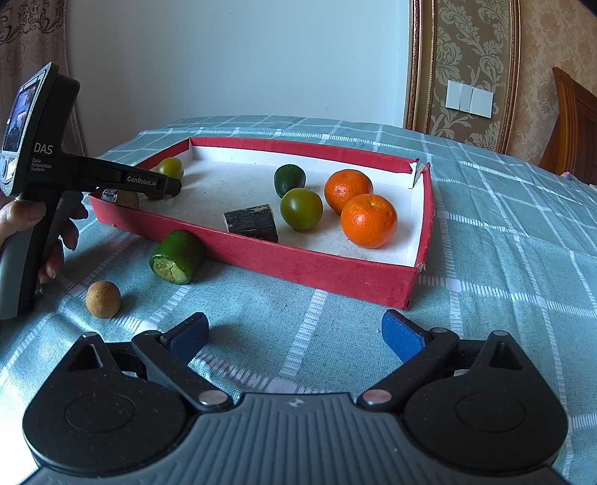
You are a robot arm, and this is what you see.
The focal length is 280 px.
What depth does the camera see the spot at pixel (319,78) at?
74.9 centimetres from the camera.
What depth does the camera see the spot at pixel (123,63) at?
70.7 centimetres from the camera.
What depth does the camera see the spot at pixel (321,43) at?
67.6 centimetres from the camera.
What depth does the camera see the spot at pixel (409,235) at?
22.6 centimetres from the camera.
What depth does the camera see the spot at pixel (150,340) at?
8.1 centimetres from the camera.
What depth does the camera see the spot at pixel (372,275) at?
15.5 centimetres from the camera.
